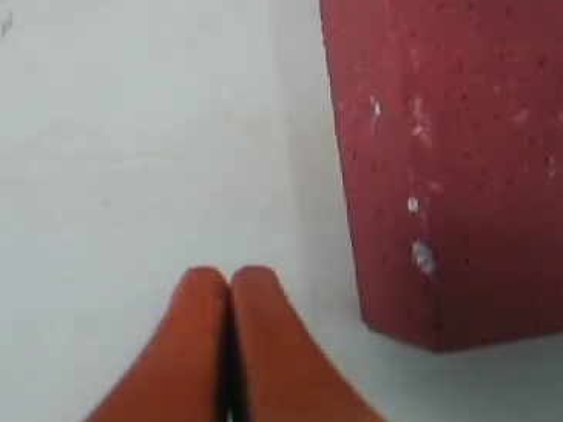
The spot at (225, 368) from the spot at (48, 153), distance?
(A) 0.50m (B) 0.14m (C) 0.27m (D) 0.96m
B
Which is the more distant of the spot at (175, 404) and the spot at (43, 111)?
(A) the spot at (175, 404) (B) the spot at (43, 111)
B
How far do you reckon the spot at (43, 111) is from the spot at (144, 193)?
0.04m
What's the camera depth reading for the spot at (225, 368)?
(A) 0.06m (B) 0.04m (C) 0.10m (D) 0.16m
C
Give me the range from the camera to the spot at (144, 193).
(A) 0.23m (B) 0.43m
A
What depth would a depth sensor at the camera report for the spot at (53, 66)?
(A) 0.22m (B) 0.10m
A
